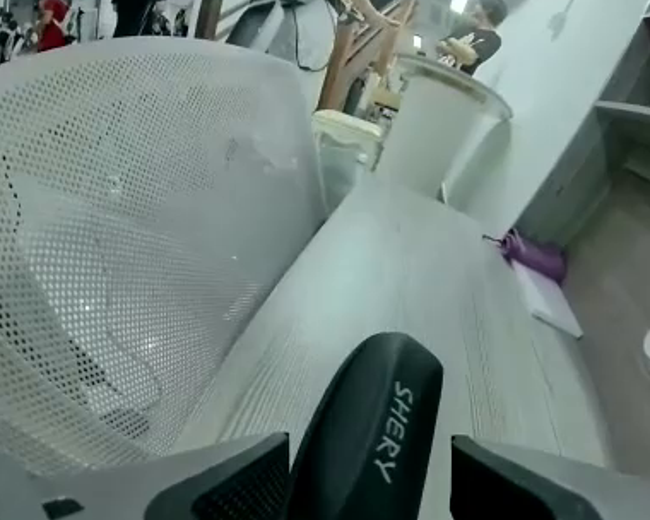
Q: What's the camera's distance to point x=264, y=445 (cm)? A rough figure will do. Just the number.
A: 8
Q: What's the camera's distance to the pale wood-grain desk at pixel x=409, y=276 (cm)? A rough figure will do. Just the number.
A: 31
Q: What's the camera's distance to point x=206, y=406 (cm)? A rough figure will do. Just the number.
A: 15
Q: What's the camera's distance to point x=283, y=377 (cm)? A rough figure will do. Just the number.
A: 18
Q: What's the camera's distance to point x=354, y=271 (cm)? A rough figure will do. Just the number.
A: 30
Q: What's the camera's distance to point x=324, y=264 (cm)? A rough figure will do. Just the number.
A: 30
